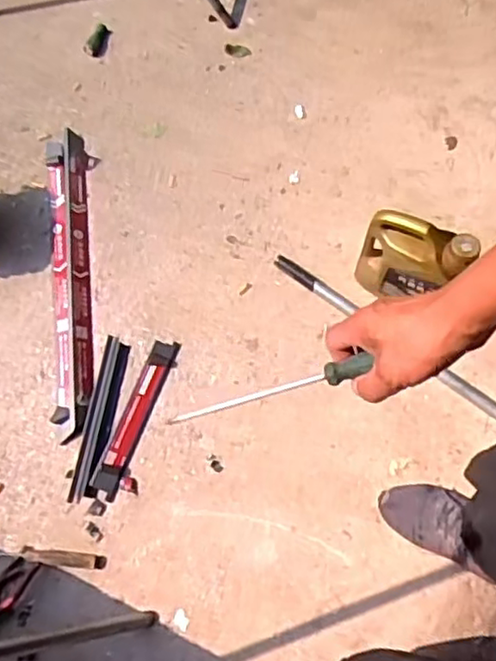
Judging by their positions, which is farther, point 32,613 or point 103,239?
point 103,239

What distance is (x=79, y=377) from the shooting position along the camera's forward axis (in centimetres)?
129.4

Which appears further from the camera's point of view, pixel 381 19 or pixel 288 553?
pixel 381 19

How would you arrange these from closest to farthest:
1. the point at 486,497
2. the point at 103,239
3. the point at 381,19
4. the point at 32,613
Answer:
the point at 486,497, the point at 32,613, the point at 103,239, the point at 381,19

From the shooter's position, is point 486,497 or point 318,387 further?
point 318,387

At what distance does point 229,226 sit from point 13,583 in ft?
2.57

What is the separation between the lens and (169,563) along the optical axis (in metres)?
1.20

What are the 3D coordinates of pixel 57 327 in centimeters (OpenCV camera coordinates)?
(-38.4, -1.1, 131.7)

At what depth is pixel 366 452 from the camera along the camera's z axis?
1.28 m

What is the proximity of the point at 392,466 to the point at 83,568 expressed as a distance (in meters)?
0.58

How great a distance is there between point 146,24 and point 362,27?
1.798 ft

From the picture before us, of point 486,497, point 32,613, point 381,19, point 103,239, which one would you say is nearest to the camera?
point 486,497

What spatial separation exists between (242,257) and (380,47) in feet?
2.20

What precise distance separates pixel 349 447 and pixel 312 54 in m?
0.95

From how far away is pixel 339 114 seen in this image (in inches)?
60.22

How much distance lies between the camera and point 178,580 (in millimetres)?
1194

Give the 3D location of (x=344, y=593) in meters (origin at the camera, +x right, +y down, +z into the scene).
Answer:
(0.159, 0.431, 1.192)

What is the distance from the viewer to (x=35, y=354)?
4.302 ft

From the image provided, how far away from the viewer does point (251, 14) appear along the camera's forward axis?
158.3 centimetres

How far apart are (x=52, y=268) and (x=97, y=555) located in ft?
1.82

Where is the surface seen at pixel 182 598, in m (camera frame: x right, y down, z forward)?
(-0.113, 0.441, 1.186)

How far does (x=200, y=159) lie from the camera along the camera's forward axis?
1470mm

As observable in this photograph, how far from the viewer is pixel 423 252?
119.1 cm
